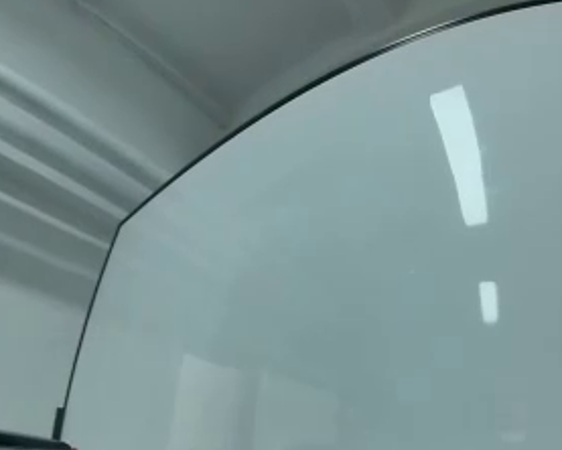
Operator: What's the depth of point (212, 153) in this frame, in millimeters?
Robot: 698 mm
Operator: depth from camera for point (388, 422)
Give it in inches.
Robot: 6.6 in
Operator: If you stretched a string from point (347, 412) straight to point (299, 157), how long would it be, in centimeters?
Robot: 34.2 cm
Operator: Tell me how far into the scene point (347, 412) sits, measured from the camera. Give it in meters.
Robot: 0.190 m
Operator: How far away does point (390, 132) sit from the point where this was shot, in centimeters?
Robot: 35.6 cm
